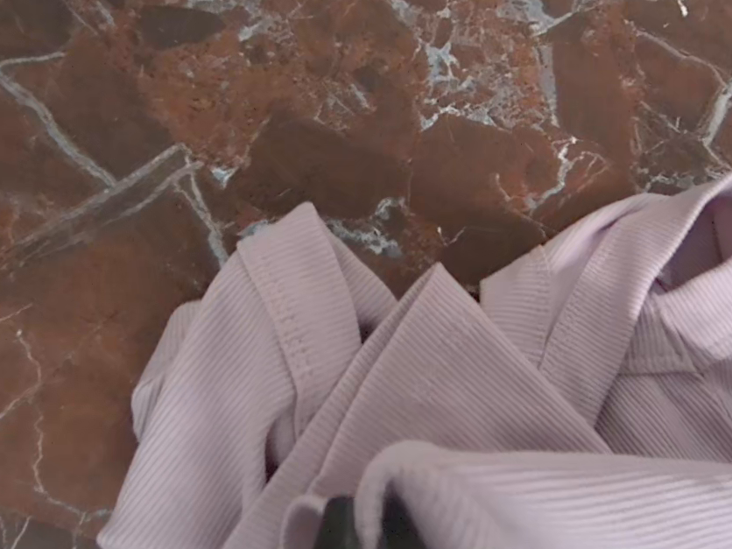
Q1. Would you say the point at (178,218) or the point at (262,359) is farther from the camera?
A1. The point at (178,218)

Q2. Estimate depth: the point at (232,216). [mm]
A2. 198 mm

Q3. How far does the point at (8,357) lie from the point of view of this shot (mm)?
A3. 185 mm

Q4. Find the distance between the point at (8,357) and the point at (178,218). [mm]
A4. 62 mm

Q5. Compute the depth of the point at (690,406) in camera coordinates. [mm]
A5. 193 mm

Q6. How far back from the lens is the point at (441,72) (mm)?
A6. 214 mm

